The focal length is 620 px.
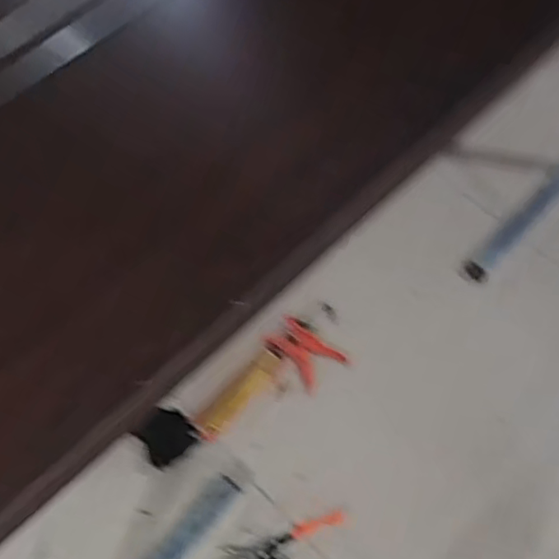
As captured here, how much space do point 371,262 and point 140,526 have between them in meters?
0.734

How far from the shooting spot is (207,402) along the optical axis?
1.282 m

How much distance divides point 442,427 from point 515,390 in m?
0.169

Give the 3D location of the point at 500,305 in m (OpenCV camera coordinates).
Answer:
(0.518, 0.062, 1.422)

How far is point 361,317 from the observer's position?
137.4 cm

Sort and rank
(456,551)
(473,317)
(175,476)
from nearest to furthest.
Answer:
(456,551)
(175,476)
(473,317)

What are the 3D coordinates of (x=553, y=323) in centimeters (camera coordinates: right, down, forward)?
(65.3, 10.6, 143.2)

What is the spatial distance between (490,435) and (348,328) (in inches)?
14.68

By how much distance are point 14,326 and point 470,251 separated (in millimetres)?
1131

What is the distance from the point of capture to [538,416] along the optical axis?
4.035 feet

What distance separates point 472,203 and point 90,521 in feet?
3.505

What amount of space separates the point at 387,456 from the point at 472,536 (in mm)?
217

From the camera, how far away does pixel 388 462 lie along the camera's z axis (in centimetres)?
122.0

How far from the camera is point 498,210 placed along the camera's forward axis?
57.53 inches

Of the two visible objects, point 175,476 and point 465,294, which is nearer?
point 175,476

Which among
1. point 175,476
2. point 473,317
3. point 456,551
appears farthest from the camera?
point 473,317

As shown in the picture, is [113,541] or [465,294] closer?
[113,541]

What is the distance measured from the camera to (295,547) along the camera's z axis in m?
1.177

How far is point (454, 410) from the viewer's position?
1267 mm

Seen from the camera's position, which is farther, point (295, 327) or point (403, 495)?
point (295, 327)

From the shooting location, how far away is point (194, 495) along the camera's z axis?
1.243 metres

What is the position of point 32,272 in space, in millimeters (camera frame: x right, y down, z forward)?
(-211, -6, 545)

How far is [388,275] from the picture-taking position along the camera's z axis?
4.572 feet
